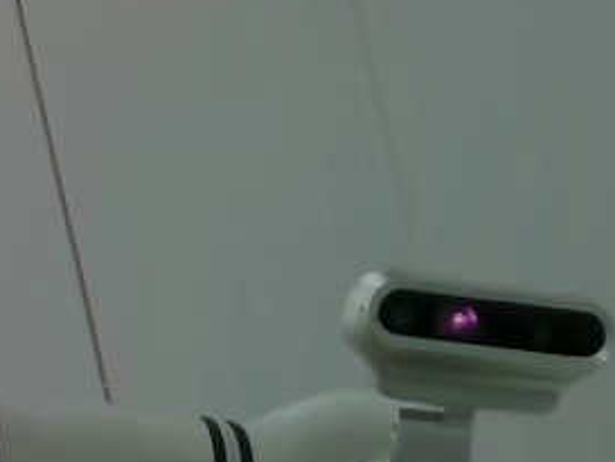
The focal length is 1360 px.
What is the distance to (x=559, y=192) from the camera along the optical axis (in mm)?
1481

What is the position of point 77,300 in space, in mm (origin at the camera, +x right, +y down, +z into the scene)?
(-257, 80, 1568)

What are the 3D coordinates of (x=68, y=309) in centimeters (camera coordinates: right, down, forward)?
(-26.7, 9.0, 156.9)

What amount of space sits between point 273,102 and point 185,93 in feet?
0.32

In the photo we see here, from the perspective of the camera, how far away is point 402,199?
59.49 inches

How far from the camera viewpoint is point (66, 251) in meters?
1.57

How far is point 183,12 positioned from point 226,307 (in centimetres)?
33.0

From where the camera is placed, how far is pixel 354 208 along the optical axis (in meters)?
1.52

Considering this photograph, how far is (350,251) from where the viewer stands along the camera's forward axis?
1.52m

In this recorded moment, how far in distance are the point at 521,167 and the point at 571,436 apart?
0.983 ft

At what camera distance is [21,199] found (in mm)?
1583

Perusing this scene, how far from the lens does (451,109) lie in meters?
1.51

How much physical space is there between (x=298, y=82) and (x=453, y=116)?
177 mm

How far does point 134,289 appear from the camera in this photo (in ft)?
5.11

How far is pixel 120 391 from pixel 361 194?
35.0cm

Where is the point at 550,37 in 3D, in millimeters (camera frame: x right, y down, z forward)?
(265, -211, 1493)

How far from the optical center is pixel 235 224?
154.1cm

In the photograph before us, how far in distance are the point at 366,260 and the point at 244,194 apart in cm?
15.4
